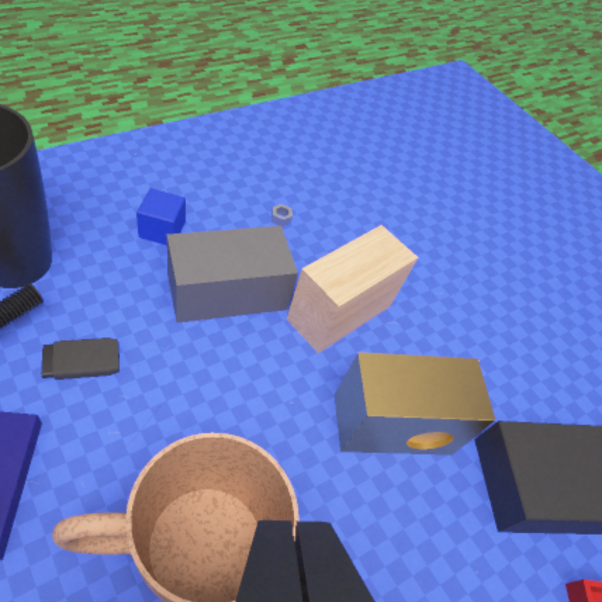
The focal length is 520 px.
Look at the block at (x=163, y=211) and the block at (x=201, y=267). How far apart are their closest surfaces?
Approx. 2.5 cm.

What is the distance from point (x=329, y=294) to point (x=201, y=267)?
Approx. 8.5 cm.

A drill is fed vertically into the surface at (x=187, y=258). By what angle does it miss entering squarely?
Approx. 0 degrees.

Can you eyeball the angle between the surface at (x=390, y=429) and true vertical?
Approx. 0 degrees.

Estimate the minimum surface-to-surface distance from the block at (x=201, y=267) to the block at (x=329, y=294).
Approx. 0.6 cm.

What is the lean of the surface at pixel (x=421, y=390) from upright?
Approx. 90 degrees.

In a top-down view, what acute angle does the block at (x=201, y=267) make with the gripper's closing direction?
Approx. 15 degrees.

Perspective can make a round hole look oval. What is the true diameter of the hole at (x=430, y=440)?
Approx. 2.7 cm.

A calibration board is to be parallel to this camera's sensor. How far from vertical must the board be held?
Approx. 51 degrees.

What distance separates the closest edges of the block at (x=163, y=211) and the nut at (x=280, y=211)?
Approx. 7.1 cm.

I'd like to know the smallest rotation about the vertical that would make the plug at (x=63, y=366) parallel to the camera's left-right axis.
Approx. 13 degrees.

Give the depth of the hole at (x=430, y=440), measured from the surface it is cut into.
Approx. 0.4 cm.

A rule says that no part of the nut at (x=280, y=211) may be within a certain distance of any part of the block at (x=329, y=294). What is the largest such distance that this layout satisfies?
Approx. 7.2 cm.

